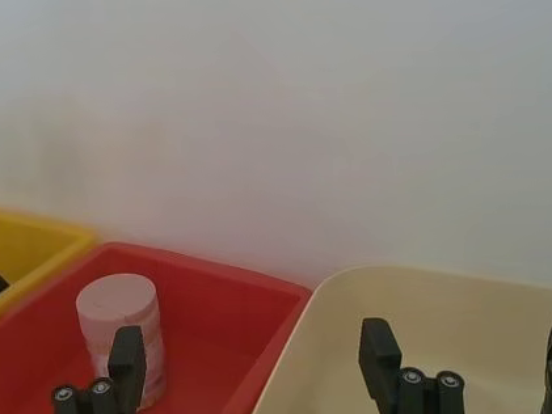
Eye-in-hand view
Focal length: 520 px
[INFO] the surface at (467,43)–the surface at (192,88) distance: 0.17 m
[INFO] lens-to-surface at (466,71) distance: 0.29 m
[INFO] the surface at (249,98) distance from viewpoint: 0.34 m
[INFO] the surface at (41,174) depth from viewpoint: 0.43 m
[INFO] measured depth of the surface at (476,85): 0.29 m
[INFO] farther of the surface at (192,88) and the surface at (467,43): the surface at (192,88)
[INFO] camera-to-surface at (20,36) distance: 0.38 m
